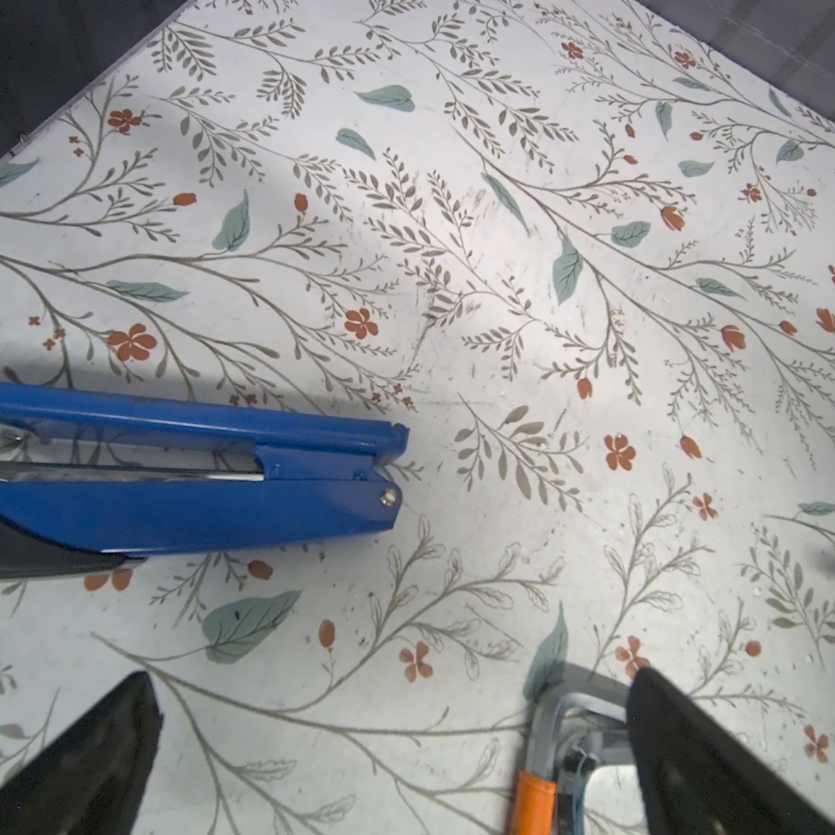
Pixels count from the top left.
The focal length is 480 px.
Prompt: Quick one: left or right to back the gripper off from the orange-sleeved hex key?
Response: left

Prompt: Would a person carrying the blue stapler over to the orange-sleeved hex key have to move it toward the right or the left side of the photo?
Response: right

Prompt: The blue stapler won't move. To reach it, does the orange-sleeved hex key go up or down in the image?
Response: up

